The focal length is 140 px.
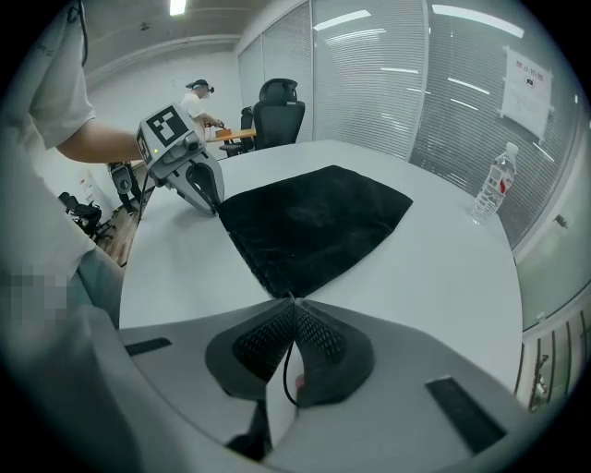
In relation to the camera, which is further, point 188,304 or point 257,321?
point 188,304

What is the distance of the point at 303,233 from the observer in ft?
0.65

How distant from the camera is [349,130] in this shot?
1121 millimetres

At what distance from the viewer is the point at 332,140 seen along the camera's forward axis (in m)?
0.77

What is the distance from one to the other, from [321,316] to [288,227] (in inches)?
5.71

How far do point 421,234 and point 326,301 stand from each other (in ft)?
0.68

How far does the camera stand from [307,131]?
1.53 meters

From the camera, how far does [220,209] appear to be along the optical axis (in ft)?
0.81

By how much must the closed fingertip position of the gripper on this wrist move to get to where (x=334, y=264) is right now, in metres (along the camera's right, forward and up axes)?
(0.052, 0.056, 0.015)

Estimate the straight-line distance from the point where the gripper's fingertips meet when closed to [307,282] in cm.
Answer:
4.5

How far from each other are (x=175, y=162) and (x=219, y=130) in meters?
1.94

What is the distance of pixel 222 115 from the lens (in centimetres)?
227.5

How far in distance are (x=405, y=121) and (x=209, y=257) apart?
53.77 inches

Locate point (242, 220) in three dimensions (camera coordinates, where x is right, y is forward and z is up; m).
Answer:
(-0.090, 0.222, 0.021)

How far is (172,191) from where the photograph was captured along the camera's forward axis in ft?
1.10

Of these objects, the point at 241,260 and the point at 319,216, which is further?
the point at 319,216

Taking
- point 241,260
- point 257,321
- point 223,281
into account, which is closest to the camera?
point 257,321

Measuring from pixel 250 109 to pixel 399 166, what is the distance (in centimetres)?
302.4

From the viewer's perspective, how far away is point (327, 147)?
62.1 centimetres

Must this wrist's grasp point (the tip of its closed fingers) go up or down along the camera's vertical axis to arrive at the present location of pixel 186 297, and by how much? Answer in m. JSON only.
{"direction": "down", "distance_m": 0.024}

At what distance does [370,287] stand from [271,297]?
111mm

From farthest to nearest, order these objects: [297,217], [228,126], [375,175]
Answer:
1. [228,126]
2. [375,175]
3. [297,217]

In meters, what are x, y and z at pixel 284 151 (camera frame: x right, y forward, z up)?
(-0.054, 0.565, 0.360)

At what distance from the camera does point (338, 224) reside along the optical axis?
0.21m

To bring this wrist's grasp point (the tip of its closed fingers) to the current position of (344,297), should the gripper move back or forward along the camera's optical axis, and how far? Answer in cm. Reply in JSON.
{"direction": "forward", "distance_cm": 3.0}

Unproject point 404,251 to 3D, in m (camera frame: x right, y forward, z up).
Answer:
(0.156, 0.174, -0.027)
